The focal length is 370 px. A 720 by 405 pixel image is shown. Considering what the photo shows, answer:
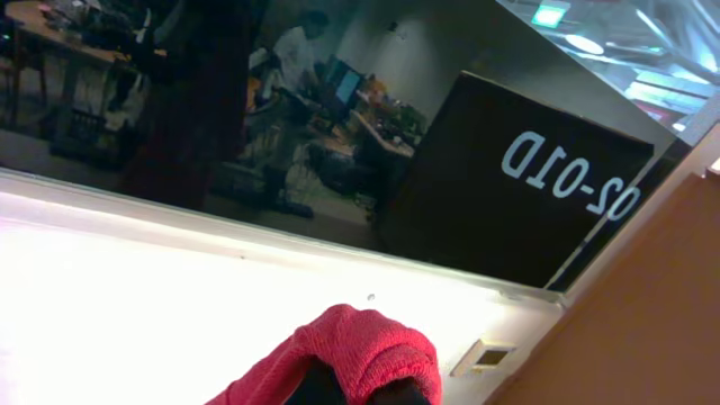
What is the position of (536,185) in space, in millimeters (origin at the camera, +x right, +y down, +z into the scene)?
(321, -33, 668)

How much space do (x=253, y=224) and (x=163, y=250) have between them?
0.124 meters

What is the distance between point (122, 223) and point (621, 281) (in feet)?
3.122

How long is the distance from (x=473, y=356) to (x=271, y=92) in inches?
28.42

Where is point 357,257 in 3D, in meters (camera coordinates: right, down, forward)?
(-0.007, 0.090, 0.610)

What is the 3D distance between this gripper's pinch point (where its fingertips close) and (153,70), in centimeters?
44.0

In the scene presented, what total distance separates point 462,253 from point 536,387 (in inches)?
18.52

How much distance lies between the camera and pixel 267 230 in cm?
55.2

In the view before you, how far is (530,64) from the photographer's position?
0.539 metres

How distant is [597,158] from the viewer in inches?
26.67

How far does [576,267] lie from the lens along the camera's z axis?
837mm

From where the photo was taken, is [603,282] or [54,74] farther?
[603,282]

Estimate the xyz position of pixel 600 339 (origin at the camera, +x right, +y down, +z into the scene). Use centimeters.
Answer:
(53.0, 30.2, 80.2)

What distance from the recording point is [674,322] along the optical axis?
70.4cm

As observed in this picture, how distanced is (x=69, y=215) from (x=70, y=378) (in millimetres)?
294

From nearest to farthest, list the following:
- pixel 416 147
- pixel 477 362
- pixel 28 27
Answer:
pixel 28 27 → pixel 416 147 → pixel 477 362

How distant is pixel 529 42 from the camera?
520 mm

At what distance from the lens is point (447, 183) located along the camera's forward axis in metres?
0.610

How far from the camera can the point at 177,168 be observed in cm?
47.6

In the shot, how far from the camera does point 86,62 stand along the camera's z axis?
0.395 metres

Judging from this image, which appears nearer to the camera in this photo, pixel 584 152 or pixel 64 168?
pixel 64 168

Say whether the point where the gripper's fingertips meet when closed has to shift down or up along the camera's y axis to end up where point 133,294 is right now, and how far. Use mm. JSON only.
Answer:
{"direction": "down", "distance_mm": 94}

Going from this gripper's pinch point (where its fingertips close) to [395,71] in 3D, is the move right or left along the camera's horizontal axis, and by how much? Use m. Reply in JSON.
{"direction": "right", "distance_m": 0.047}

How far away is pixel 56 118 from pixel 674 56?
90.7 cm

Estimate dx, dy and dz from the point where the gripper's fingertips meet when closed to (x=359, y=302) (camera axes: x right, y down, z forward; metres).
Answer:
(-0.002, 0.141, 0.551)

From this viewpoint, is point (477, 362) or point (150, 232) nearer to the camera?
point (150, 232)

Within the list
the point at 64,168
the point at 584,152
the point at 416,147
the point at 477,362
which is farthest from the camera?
the point at 477,362
